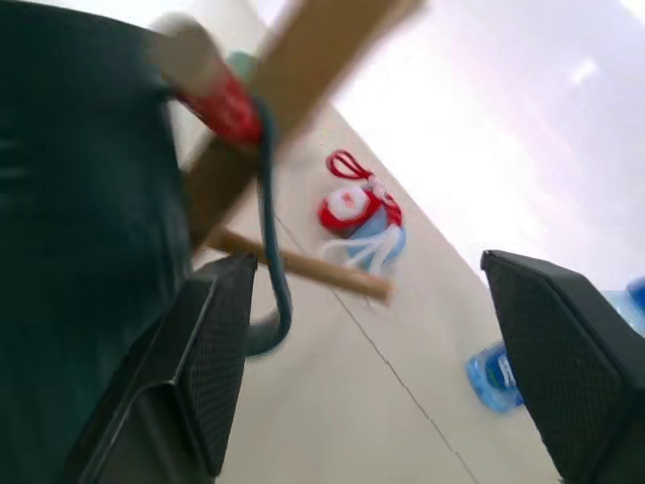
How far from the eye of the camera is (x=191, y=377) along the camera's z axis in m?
0.06

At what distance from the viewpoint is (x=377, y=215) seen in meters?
0.44

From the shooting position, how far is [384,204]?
44.4cm

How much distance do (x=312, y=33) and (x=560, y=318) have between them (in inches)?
3.53

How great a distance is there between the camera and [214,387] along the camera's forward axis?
70mm

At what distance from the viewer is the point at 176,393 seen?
58mm

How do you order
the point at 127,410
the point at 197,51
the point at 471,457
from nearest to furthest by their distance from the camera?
the point at 127,410, the point at 197,51, the point at 471,457

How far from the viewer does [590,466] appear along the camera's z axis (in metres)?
0.06

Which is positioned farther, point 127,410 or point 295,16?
point 295,16

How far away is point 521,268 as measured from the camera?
3.24 inches

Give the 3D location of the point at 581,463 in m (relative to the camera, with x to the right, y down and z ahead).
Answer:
(0.044, 0.037, 0.065)

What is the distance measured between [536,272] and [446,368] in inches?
15.87

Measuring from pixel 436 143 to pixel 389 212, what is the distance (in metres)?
0.21

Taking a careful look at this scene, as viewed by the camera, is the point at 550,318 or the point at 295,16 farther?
the point at 295,16

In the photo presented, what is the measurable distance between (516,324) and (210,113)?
3.16 inches

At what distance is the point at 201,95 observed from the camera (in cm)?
7.7

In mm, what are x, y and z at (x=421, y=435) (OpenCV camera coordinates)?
(95, 176, 359)

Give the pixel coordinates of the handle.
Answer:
(270, 237)
